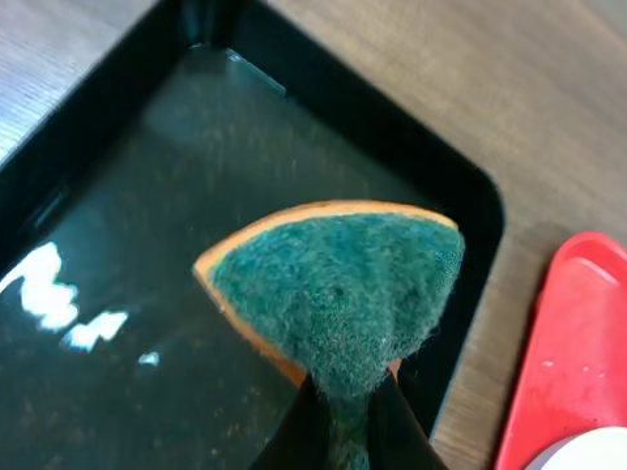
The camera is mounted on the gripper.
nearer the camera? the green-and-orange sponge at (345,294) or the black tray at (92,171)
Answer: That would be the green-and-orange sponge.
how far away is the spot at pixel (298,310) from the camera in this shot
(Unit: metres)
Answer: It's about 0.084 metres away.
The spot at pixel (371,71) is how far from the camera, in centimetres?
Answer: Roughly 25.4 centimetres from the viewpoint.
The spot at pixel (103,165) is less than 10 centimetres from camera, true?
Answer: No.
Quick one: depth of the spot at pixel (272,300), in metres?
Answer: Its depth is about 0.086 metres.
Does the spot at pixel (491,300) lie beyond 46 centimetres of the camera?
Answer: No.
